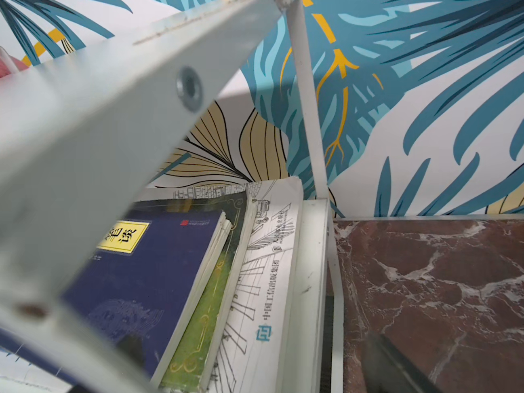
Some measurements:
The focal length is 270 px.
Query: Would it be correct to say the green-covered book seen at 189,370 sits farther from the lens than the yellow label seen at 121,239?
Result: No.
Query: If this photo were flipped upside down, would the green-covered book seen at 189,370 appear below the blue book seen at 137,288?
Result: No.
Query: Suppose the image is mirrored top-to-bottom; is the green-covered book seen at 189,370 then positioned lower in it than the blue book seen at 137,288?
Result: No.
